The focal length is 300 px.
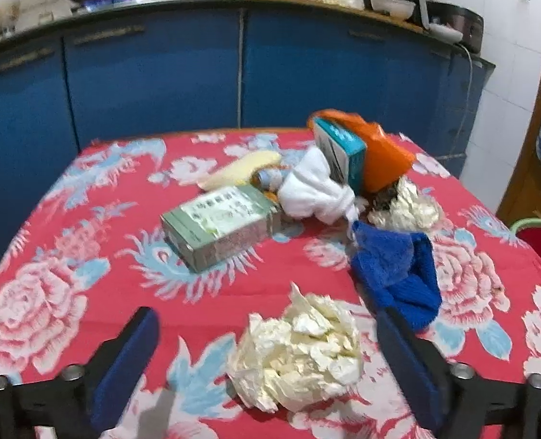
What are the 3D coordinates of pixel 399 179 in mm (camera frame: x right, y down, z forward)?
(106, -34, 226)

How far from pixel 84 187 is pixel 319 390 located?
34.9 centimetres

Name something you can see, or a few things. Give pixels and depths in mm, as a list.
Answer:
- orange bag (383, 154): 221 mm
- crumpled cream paper ball (299, 353): 128 mm
- blue cloth (395, 272): 189 mm
- white cloth (315, 193): 238 mm
- green box (222, 226): 226 mm
- lit flame (98, 2): 517 mm

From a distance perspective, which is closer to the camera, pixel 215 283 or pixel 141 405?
pixel 141 405

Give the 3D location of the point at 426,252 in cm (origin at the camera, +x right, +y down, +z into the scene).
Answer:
(11.2, 2.3, 19.1)

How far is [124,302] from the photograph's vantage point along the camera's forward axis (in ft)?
0.63

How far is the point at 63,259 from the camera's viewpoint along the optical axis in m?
0.22

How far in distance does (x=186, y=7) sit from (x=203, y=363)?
622 millimetres

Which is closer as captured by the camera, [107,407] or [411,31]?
[107,407]

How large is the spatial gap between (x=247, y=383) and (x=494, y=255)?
27.0 centimetres

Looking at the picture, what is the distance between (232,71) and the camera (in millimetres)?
605

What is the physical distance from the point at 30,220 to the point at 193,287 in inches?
9.35

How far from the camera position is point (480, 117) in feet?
3.80

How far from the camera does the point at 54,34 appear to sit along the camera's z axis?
1.227ft

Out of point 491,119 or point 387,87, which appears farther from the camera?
point 491,119

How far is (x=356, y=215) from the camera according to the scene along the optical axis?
0.24 m

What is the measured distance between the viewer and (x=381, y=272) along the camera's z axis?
0.641ft

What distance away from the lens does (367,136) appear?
0.22 meters
